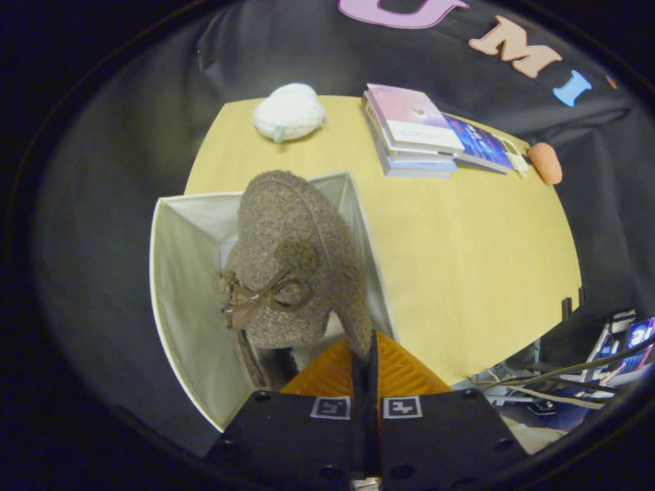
> Which sits in front relative to the camera, the point at (429, 352) or the point at (347, 391)?
the point at (347, 391)
> Estimate the distance from the camera to the point at (286, 114). (in millimetres)
331 mm
> Say the depth of the point at (427, 208). (in millimetres)
389 mm
> Let me know the depth of the point at (553, 267). (in millimetres)
379 mm
> depth from camera for the point at (390, 157)
(in millimetres)
367 mm
